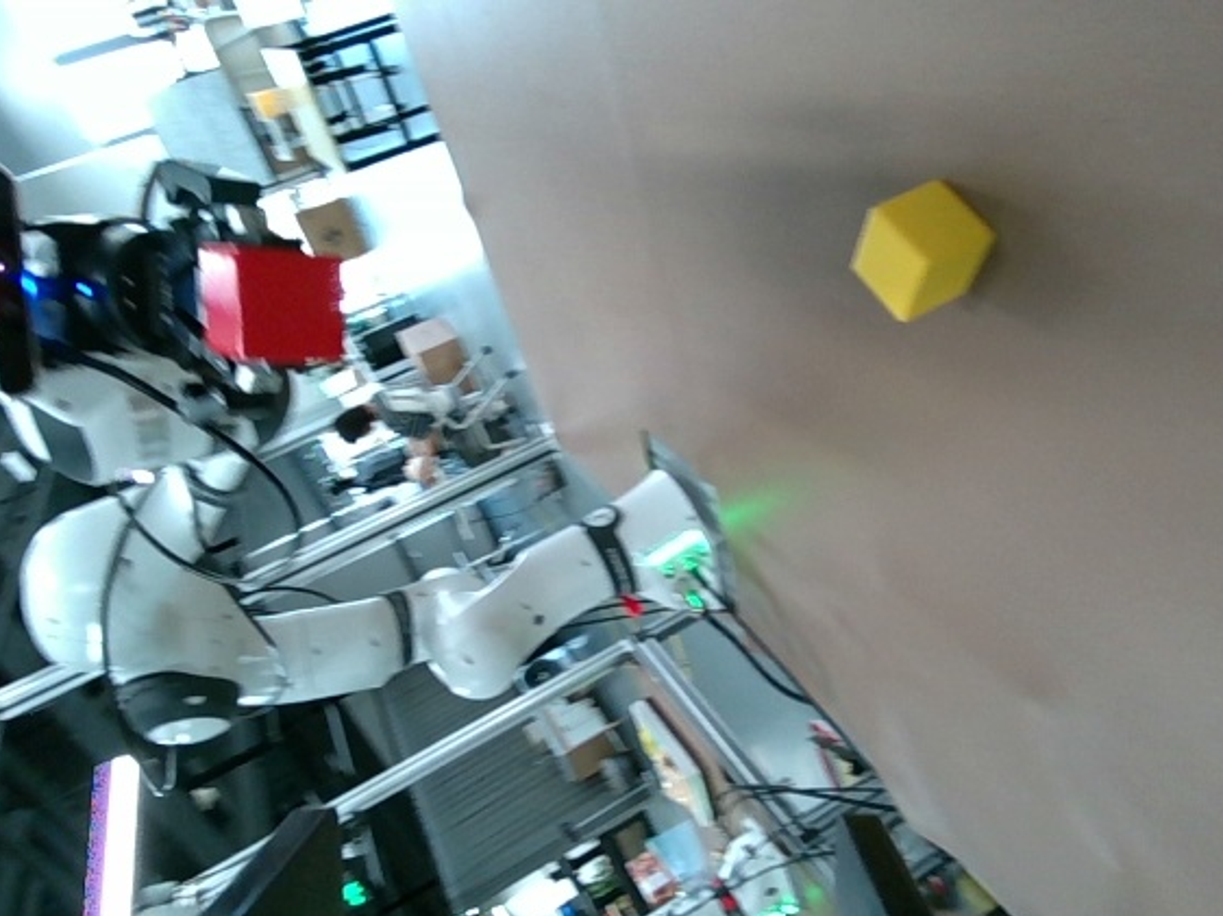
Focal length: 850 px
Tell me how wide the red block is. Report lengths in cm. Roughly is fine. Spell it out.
six centimetres
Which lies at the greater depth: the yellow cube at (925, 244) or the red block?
the yellow cube
